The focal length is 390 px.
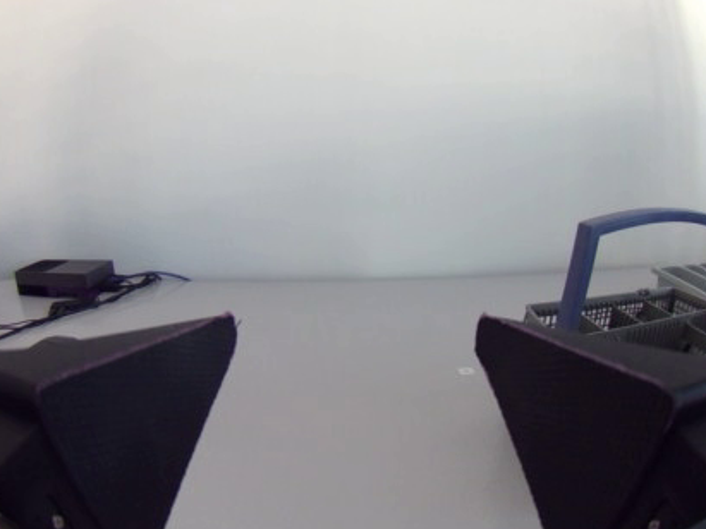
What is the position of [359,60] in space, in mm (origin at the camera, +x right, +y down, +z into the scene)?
(13, -407, 705)

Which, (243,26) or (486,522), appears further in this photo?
(243,26)

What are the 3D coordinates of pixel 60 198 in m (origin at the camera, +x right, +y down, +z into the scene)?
(-0.726, -0.150, 0.760)

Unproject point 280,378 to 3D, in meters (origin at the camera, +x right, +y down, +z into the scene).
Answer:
(-0.085, 0.136, 0.443)

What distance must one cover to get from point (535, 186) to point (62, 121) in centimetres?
112.8

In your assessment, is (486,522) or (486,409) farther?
(486,409)

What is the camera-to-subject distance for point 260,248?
0.801 meters

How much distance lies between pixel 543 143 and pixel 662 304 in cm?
51.5

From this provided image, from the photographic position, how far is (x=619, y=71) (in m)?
0.701

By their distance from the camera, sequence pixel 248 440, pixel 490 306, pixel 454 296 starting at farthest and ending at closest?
pixel 454 296, pixel 490 306, pixel 248 440

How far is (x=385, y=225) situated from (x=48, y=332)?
26.61 inches

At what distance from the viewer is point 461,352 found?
494 millimetres

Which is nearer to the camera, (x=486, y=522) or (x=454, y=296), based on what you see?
(x=486, y=522)

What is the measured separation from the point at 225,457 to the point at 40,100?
3.215ft

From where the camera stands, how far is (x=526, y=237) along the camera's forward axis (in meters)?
0.805

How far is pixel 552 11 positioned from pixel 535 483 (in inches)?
37.68

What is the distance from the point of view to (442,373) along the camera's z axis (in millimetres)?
446

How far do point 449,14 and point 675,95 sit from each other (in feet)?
2.246

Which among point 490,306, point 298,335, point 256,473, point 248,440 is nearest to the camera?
point 256,473

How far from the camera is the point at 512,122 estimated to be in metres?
0.740

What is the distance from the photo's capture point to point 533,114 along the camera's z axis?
73.5cm

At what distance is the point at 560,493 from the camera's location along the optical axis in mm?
63

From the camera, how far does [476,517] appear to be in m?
0.236
